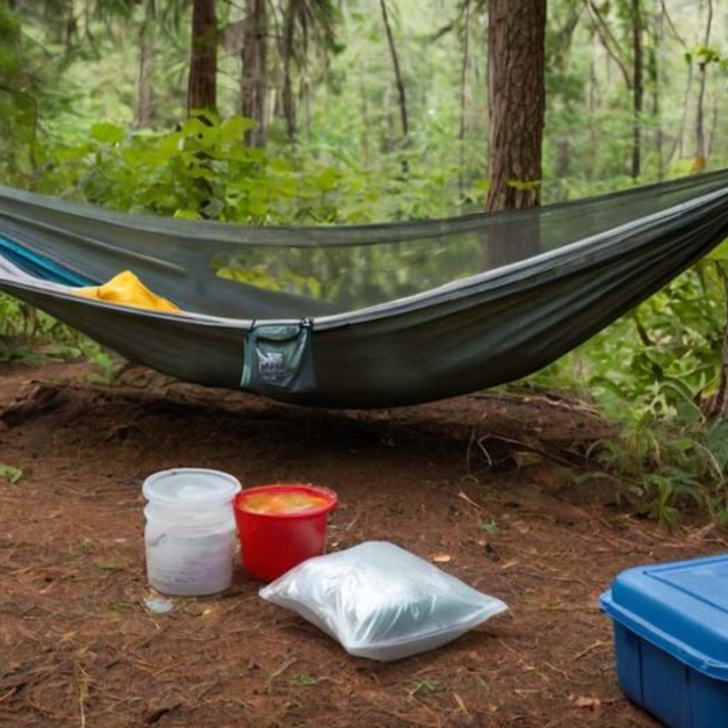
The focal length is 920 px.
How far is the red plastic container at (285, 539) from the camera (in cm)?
173.0
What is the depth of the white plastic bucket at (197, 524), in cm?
168.2
